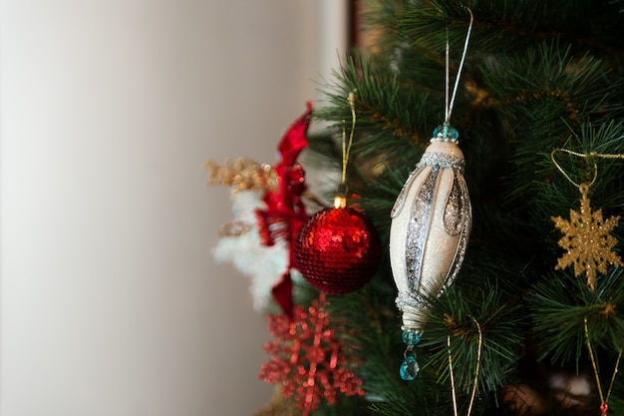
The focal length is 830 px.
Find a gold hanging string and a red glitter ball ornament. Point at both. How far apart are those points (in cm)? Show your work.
Gold hanging string: at (345, 155), depth ≈ 64.3 cm
Red glitter ball ornament: at (338, 250), depth ≈ 59.3 cm
Gap across the image ≈ 7.2 cm
Depth gap = 64.3 − 59.3 = 5.0 cm
Straight-line distance = √(gap across the image² + depth gap²) = √(7.2² + 5.0²) = 8.8 cm
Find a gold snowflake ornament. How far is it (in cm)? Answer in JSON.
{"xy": [587, 240], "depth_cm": 50.8}
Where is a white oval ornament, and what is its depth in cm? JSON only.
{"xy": [430, 227], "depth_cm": 53.4}
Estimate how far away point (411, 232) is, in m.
0.538
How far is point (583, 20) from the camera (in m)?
0.645
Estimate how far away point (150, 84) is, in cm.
93.1
